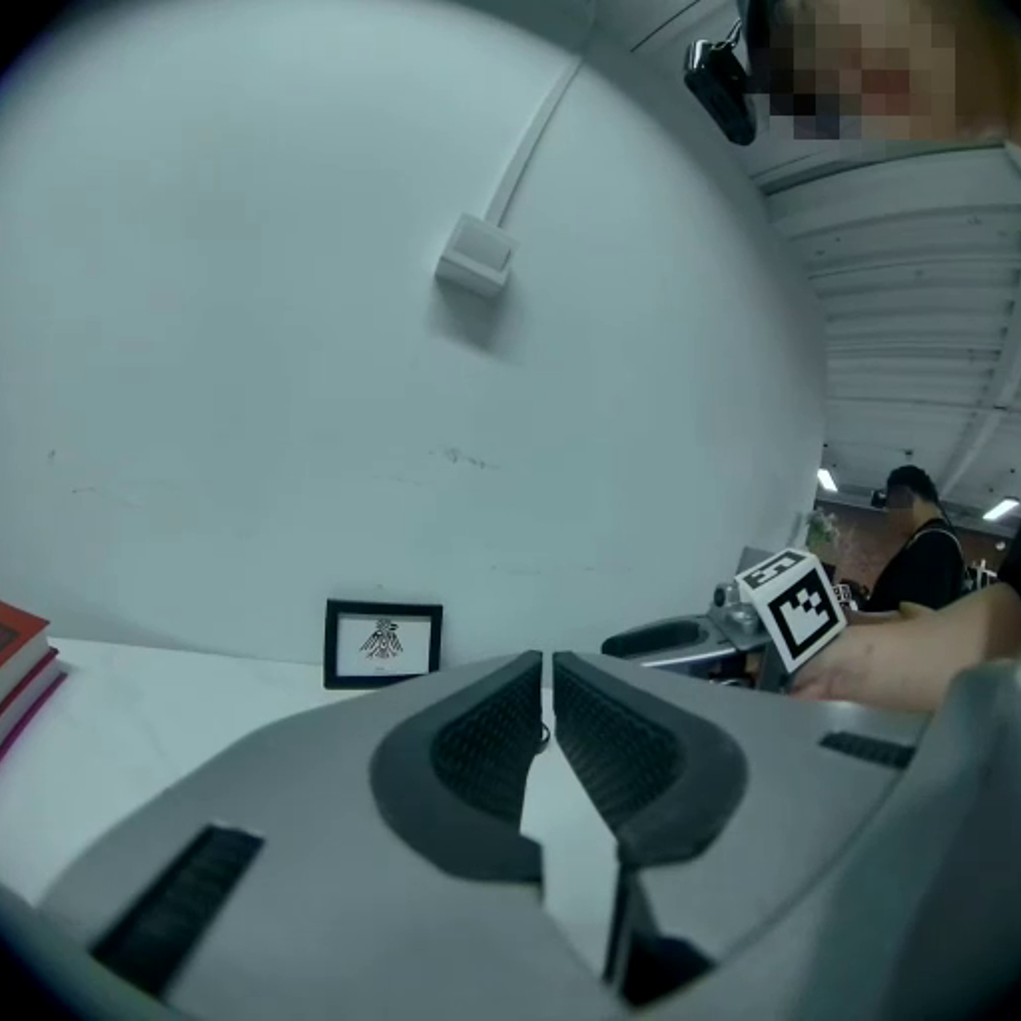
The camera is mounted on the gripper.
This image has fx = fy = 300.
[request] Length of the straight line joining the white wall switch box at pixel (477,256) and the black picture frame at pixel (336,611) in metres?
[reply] 0.474 m
